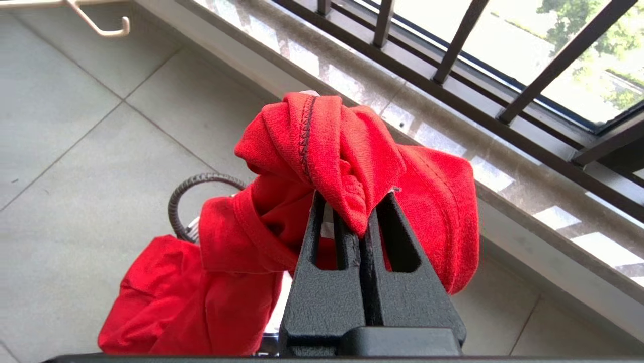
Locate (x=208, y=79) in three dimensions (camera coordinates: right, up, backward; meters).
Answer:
(-0.341, 0.297, -0.965)

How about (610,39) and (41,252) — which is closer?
(610,39)

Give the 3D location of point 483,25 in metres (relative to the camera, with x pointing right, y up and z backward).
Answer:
(0.240, 0.234, -0.496)

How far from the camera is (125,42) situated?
40.79 inches

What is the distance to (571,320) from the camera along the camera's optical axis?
2.413 ft

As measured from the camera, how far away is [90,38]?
3.378ft

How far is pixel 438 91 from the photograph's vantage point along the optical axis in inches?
22.77

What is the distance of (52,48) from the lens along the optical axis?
1.003 metres

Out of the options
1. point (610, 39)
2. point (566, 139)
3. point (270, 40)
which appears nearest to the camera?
point (610, 39)

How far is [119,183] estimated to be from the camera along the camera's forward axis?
871mm

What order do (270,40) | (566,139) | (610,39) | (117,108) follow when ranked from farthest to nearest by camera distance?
(117,108) → (270,40) → (566,139) → (610,39)

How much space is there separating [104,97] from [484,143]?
101.4 centimetres

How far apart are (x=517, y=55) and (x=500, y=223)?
0.306 meters

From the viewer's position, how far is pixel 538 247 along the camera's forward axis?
0.607m

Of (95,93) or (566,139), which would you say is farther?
(95,93)

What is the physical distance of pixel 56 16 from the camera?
1.041 meters

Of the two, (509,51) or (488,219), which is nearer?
(509,51)

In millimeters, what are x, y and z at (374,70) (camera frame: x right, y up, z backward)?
(97, 217, -645)

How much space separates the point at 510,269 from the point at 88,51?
52.07 inches

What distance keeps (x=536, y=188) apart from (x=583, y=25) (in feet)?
0.871

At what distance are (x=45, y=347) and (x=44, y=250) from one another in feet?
0.733

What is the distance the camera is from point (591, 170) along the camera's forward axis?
514 mm

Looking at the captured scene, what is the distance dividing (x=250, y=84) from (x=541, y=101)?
68.1 centimetres
